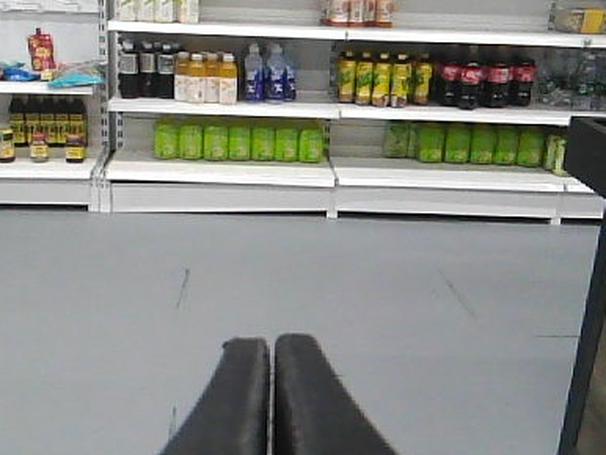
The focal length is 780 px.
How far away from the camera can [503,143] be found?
3.252 metres

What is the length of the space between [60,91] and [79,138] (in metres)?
0.223

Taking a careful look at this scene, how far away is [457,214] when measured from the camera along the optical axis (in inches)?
121.97

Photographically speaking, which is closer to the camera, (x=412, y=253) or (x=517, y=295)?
(x=517, y=295)

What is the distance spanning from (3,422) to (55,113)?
1680 mm

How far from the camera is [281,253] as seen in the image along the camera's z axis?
2.712 m

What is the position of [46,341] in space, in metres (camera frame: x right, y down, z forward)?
(-0.680, 0.302, 2.041)

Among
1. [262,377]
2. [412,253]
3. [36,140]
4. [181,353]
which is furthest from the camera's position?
[36,140]

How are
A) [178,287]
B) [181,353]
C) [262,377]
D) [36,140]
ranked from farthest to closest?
[36,140], [178,287], [181,353], [262,377]

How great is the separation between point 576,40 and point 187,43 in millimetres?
1508

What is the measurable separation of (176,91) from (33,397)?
4.923ft

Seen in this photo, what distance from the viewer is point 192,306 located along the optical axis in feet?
7.507

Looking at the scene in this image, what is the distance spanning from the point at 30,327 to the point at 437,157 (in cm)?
183.0

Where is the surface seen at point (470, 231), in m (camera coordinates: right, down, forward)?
(0.639, 0.014, 3.014)

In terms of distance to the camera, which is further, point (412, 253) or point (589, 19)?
point (589, 19)

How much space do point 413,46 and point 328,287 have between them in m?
1.239

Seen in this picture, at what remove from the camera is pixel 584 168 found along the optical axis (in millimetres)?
1333

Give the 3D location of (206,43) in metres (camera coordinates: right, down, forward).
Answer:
(-0.389, -0.743, 3.078)

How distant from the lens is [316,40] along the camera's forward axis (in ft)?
10.526

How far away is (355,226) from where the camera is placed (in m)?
3.002

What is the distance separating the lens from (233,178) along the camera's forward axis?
9.833 feet

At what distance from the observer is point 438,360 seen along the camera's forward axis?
2.084 m

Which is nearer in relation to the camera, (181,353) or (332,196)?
(181,353)
